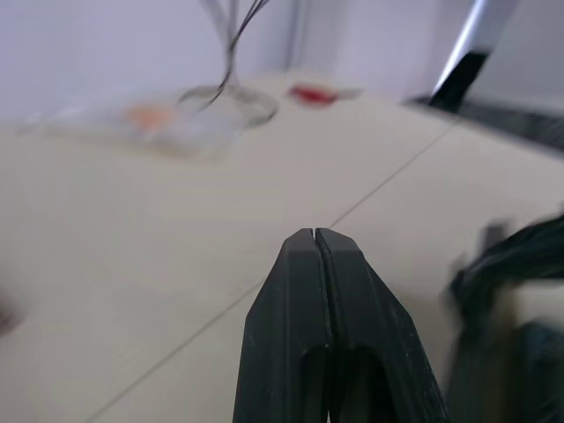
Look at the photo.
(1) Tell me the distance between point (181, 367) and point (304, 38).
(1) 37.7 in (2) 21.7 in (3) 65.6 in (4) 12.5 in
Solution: (1) 37.7 in
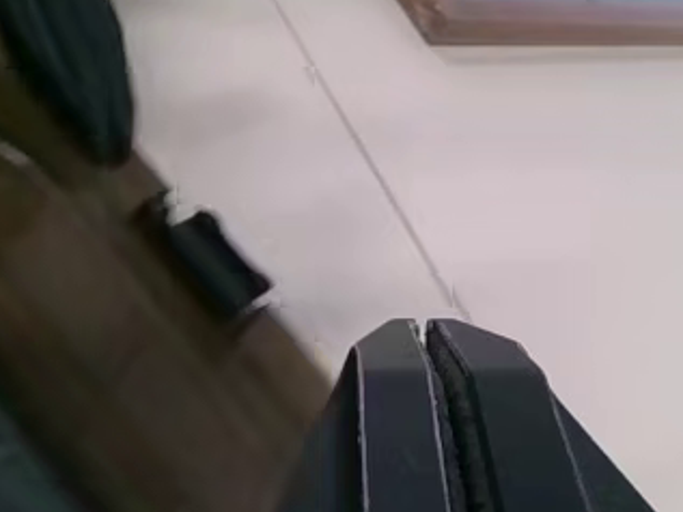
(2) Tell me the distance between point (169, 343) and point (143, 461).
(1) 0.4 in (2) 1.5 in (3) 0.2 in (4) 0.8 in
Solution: (2) 1.5 in
